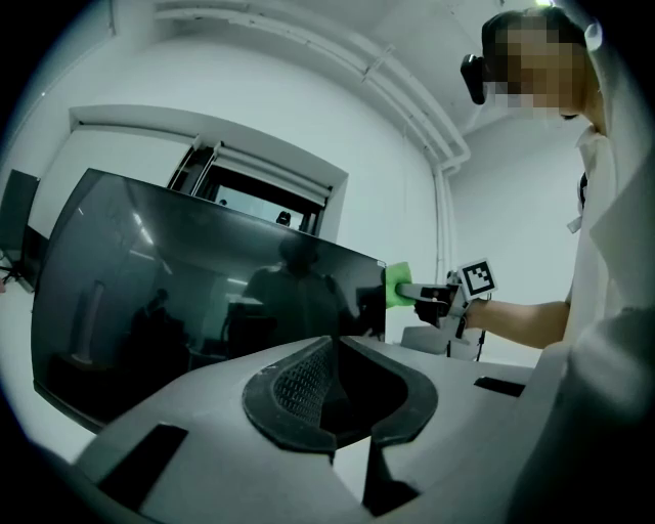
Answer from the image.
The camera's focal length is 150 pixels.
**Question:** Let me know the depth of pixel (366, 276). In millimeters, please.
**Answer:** About 292 millimeters.

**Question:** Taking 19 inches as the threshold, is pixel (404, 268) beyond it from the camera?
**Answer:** No.

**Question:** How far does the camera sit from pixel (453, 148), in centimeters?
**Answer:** It's 130.1 centimeters away.

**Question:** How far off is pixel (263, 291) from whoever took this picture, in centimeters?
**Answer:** I'd say 18.9 centimeters.

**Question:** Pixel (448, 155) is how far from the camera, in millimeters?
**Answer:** Depth: 1282 millimeters.

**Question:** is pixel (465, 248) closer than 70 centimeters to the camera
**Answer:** No.

